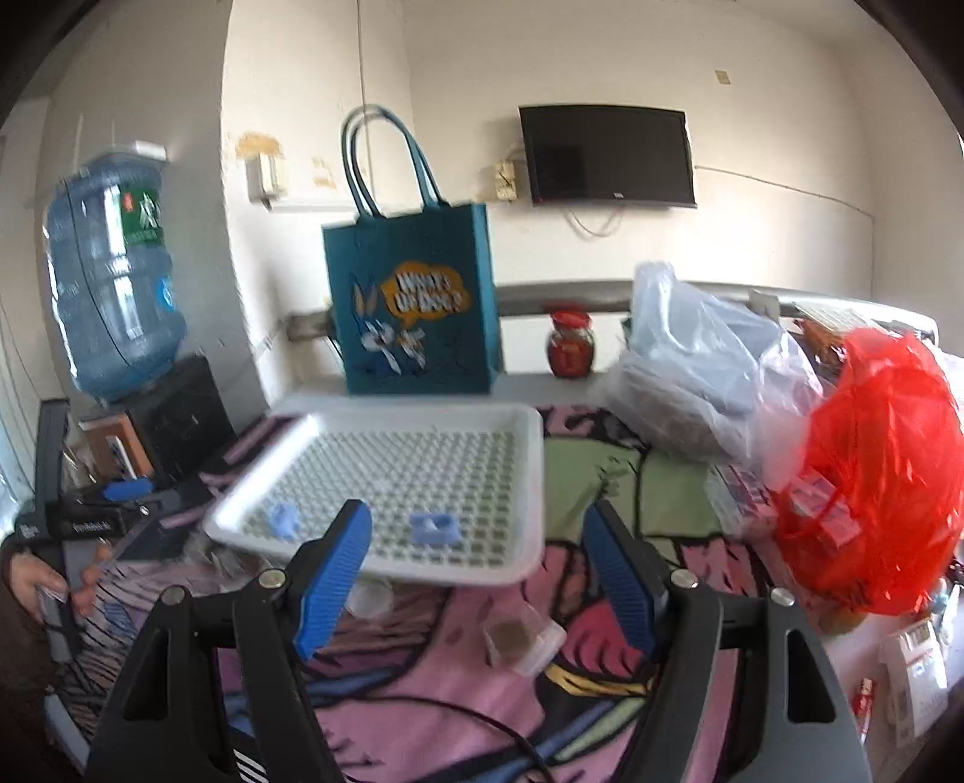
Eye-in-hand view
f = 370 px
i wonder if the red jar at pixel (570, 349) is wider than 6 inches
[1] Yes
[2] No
2
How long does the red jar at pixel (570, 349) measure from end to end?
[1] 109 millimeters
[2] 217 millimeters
1
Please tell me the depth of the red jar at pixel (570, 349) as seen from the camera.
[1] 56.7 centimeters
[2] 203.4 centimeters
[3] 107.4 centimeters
1
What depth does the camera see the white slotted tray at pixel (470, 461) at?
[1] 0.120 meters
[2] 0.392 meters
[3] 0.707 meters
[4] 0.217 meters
2
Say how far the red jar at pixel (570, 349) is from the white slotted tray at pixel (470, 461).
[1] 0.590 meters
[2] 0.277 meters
2
